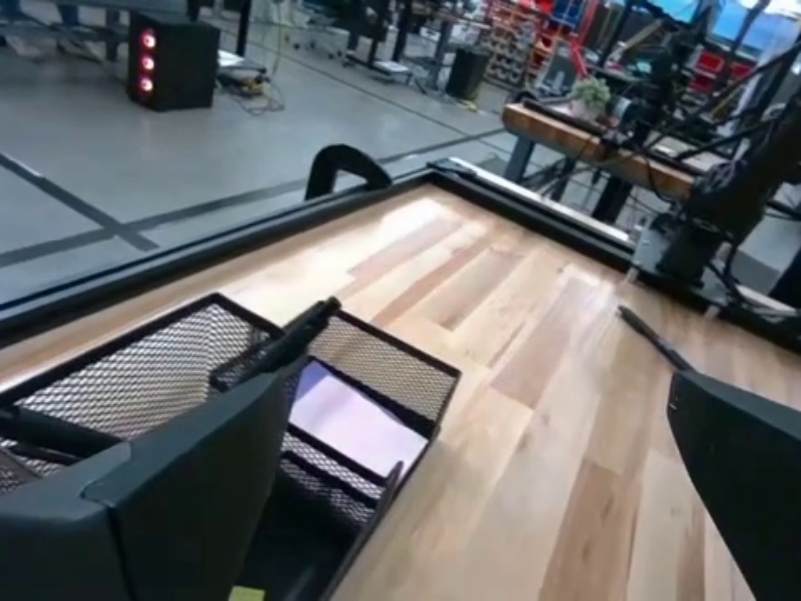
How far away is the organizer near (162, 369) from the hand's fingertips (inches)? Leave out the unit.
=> 6.4
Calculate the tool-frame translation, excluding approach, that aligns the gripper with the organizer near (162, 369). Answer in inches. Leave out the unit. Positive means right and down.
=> [-4.8, 1.7]
